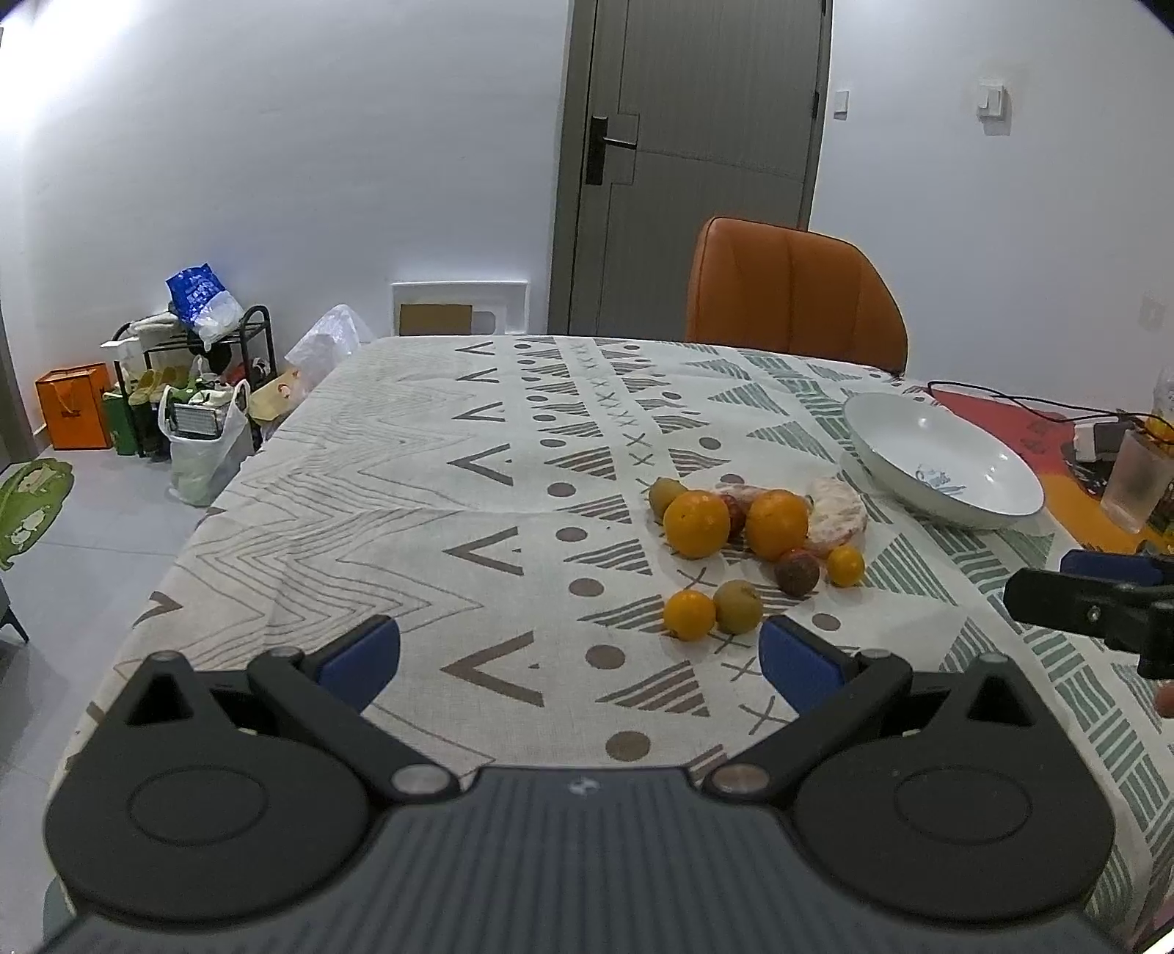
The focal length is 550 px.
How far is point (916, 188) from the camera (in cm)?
110.8
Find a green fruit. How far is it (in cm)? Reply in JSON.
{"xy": [739, 604], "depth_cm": 25.9}
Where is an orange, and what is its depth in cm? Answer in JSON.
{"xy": [698, 514], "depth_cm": 30.4}
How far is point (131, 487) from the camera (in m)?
1.485
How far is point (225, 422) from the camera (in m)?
1.399
